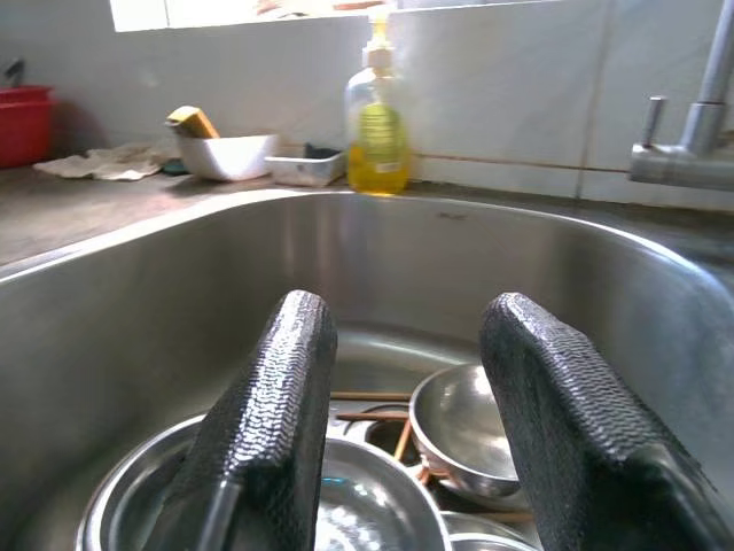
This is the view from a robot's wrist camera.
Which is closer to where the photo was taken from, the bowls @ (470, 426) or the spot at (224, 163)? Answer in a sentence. Weighing the bowls @ (470, 426) against the spot at (224, 163) for camera distance, the nearer is the bowls @ (470, 426).
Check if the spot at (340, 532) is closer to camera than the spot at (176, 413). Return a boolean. true
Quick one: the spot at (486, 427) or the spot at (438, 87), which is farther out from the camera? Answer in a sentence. Checking the spot at (438, 87) against the spot at (486, 427), the farther from the camera turns out to be the spot at (438, 87).
